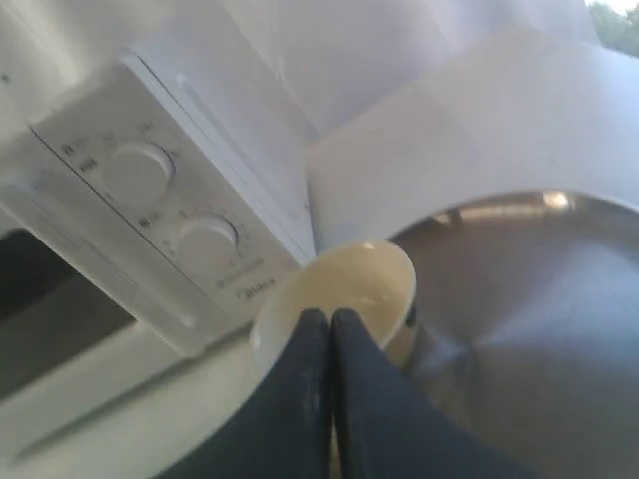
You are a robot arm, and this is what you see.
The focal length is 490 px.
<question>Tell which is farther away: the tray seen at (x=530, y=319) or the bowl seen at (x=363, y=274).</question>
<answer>the bowl</answer>
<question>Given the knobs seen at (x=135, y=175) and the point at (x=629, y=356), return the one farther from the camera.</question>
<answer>the knobs seen at (x=135, y=175)</answer>
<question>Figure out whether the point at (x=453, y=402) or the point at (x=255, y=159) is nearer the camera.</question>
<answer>the point at (x=453, y=402)</answer>
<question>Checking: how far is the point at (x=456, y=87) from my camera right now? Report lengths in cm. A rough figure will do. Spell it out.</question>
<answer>fifty-eight centimetres</answer>
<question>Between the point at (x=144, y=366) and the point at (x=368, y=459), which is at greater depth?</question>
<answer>the point at (x=144, y=366)</answer>
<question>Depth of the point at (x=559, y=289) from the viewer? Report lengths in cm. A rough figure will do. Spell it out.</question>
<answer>twenty-nine centimetres</answer>
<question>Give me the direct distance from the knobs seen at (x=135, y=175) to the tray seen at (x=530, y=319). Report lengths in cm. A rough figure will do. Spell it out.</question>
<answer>twenty-seven centimetres</answer>
